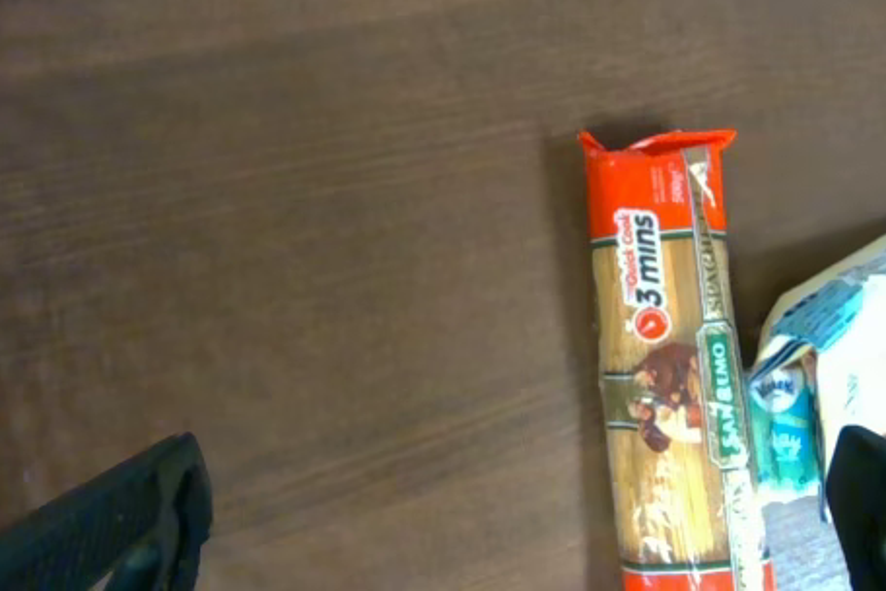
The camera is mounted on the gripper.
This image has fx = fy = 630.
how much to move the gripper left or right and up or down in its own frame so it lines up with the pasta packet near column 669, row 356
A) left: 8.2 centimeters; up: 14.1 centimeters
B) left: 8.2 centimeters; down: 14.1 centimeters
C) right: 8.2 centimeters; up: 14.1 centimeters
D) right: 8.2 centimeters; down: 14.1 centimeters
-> D
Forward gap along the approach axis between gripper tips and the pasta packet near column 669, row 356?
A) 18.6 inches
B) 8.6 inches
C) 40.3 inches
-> B
